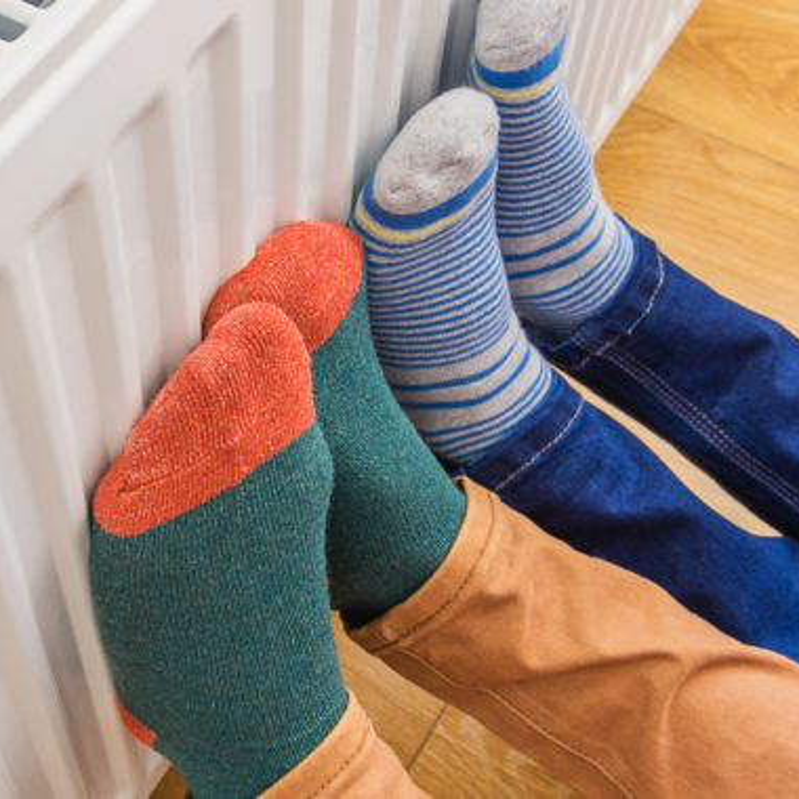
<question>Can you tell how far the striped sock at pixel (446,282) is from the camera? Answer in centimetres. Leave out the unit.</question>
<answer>84.6</answer>
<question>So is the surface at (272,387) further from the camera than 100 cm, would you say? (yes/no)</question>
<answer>no</answer>
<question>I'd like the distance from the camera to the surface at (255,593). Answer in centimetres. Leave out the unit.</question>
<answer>76.5</answer>
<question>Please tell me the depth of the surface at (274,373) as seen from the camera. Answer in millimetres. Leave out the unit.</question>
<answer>744</answer>
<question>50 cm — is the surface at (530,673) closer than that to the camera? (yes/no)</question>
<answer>no</answer>
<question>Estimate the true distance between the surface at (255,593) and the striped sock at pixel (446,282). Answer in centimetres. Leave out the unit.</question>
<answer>17.5</answer>
